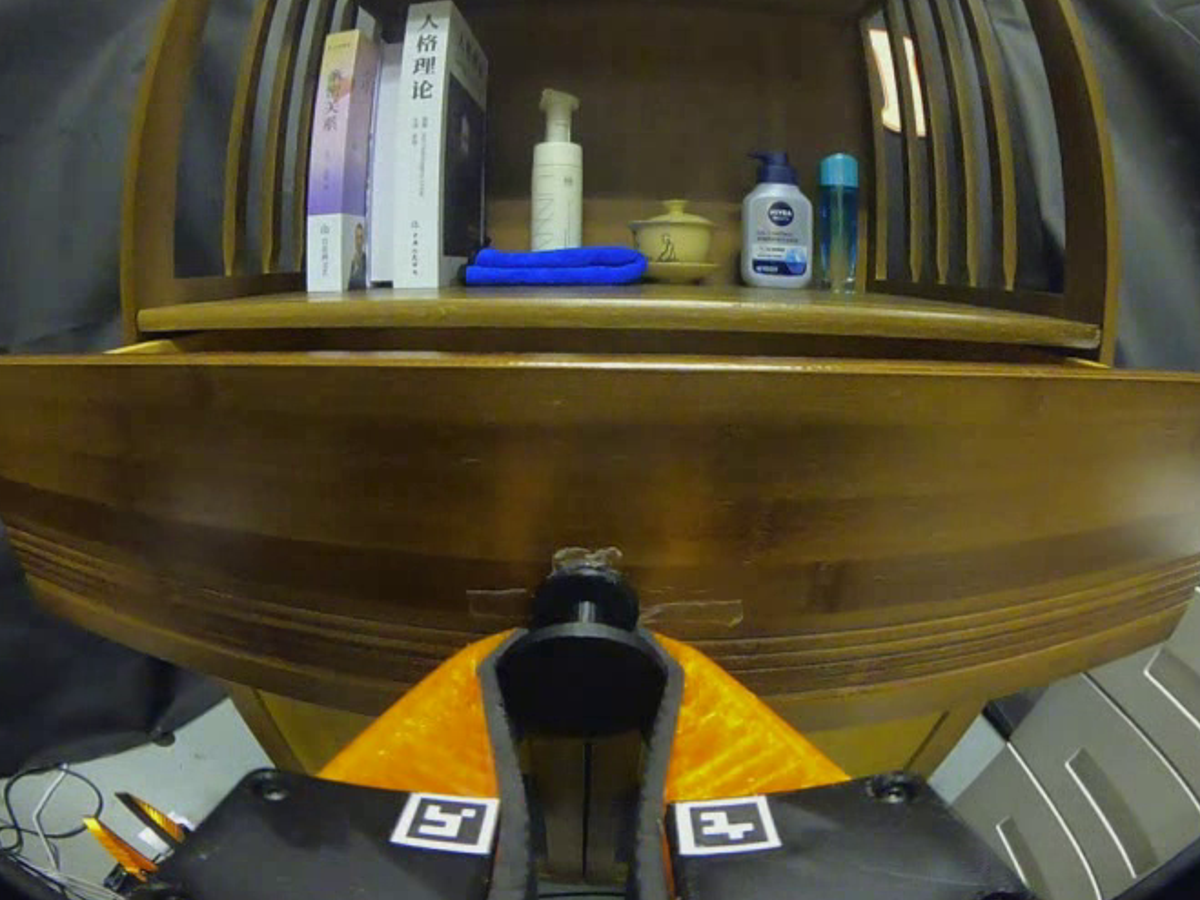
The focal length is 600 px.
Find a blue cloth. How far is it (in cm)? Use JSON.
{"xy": [603, 265], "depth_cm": 45.2}
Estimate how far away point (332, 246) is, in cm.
39.9
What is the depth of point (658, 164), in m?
0.571
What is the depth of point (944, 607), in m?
0.164
